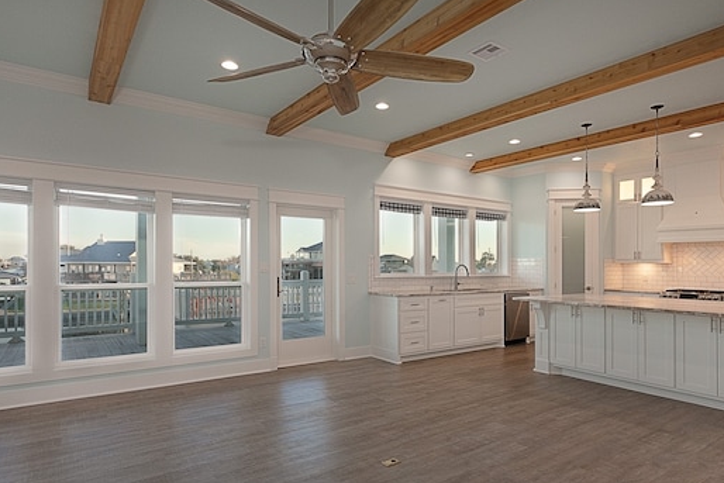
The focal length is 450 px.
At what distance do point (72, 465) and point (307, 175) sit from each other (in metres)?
3.96

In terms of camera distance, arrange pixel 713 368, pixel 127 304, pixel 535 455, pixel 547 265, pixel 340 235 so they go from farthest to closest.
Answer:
pixel 547 265, pixel 340 235, pixel 127 304, pixel 713 368, pixel 535 455

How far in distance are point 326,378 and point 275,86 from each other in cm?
315

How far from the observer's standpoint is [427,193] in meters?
7.05

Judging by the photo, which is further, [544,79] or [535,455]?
[544,79]

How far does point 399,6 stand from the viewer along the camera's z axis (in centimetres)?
217

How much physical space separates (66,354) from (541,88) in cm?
532

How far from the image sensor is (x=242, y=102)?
4.95m

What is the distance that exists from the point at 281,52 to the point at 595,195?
19.3 feet

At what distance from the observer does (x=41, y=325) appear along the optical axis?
13.9 ft

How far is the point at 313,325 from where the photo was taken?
605 centimetres

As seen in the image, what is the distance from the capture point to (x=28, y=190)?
4.29m

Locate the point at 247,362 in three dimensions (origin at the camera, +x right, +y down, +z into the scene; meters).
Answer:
(-1.36, 1.44, 5.32)

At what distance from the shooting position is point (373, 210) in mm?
6501

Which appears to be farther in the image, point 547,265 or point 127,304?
point 547,265

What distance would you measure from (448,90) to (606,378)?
3.44 m

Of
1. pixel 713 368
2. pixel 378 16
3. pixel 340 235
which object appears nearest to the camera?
pixel 378 16

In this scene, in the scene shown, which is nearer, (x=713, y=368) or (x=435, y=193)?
(x=713, y=368)

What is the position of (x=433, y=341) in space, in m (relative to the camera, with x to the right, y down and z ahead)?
(0.99, 1.40, 6.23)

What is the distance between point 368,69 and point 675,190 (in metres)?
6.44

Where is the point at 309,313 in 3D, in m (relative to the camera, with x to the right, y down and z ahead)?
(-0.70, 0.96, 6.02)

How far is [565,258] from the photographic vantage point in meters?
7.56

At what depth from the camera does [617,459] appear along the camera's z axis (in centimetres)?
292
